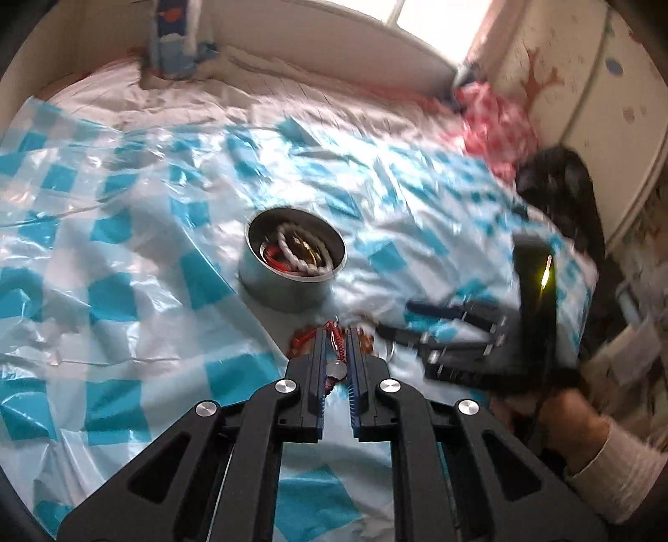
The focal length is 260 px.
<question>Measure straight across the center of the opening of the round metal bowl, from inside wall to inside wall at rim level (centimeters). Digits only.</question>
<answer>9.3</answer>
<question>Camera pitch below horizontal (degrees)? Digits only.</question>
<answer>44</answer>
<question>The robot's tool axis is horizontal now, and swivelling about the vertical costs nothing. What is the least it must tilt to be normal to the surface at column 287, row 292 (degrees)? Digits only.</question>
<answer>0</answer>
